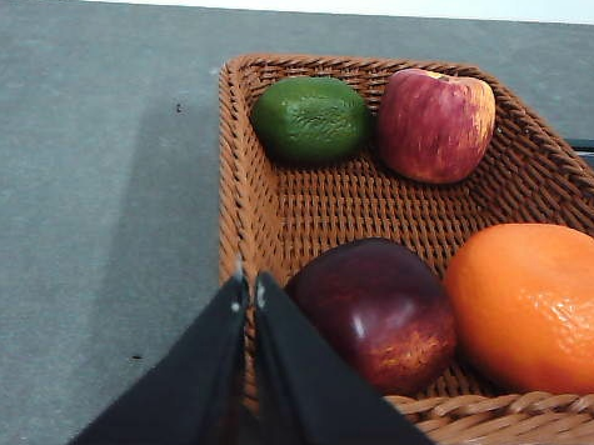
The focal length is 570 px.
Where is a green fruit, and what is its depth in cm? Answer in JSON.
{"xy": [309, 119], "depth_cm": 35.5}
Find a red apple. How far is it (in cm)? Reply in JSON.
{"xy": [434, 115], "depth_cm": 33.8}
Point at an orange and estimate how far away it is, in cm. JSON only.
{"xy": [543, 296], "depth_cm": 21.3}
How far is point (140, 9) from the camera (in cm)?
70.3
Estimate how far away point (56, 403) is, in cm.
23.7
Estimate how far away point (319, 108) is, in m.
0.357
